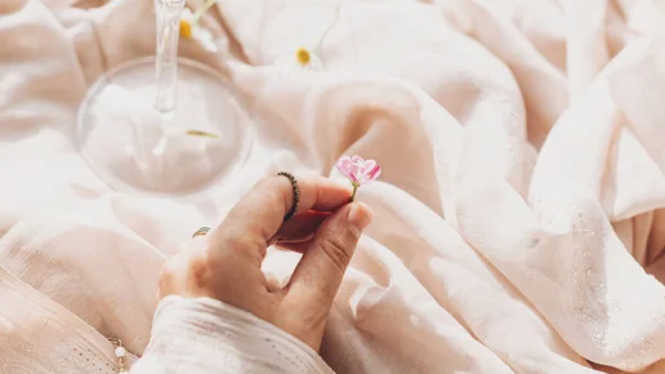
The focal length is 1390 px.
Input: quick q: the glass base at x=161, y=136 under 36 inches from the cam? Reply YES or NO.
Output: YES
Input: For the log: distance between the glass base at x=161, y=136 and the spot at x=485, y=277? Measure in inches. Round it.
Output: 8 inches
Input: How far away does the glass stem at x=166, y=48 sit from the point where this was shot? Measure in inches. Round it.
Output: 26 inches
